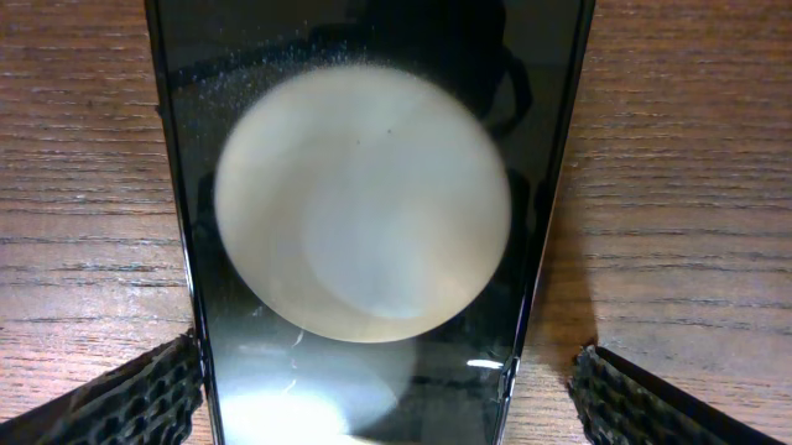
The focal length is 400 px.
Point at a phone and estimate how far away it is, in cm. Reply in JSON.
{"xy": [303, 388], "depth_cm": 9.9}
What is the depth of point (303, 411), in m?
0.102
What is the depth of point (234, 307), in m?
0.091
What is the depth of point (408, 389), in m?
0.099
